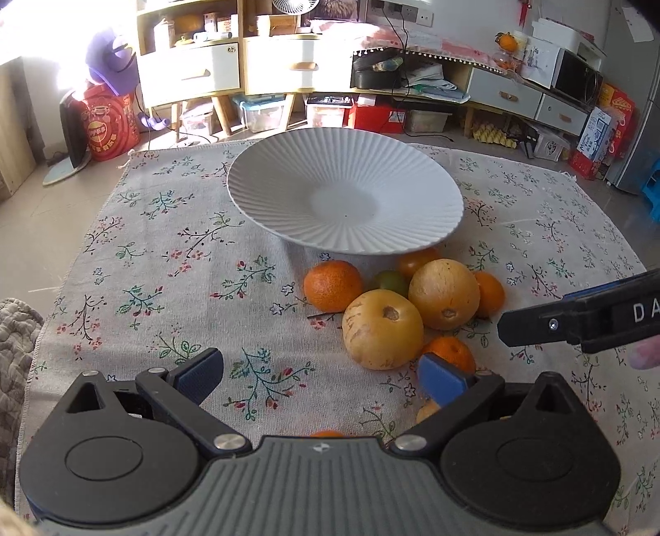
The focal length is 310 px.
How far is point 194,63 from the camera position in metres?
0.80

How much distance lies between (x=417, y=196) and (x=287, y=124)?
103.3cm

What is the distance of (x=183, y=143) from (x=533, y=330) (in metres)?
1.24

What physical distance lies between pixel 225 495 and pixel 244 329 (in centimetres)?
15.2

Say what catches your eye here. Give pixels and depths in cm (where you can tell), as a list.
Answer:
- floral tablecloth [173,264]: 22.5 cm
- small green fruit [391,281]: 20.8 cm
- mandarin [332,285]: 19.0 cm
- white ribbed plate [289,215]: 24.7 cm
- grey quilted cloth [17,330]

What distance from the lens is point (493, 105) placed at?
1.06 metres

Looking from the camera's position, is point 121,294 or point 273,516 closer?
point 273,516

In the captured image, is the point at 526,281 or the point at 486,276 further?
the point at 526,281

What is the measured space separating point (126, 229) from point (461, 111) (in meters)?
1.50

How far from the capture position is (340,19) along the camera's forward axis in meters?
0.92

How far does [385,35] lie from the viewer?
0.84 m

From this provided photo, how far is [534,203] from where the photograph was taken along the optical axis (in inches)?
13.29

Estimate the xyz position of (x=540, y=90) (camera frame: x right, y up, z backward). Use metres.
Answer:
(1.076, 0.939, -0.986)

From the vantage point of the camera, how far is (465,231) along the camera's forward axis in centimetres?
27.0

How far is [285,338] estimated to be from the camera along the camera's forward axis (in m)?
0.19

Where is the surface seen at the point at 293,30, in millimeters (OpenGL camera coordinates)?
(-96, 892, -814)

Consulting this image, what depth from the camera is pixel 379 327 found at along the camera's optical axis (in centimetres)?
16.6
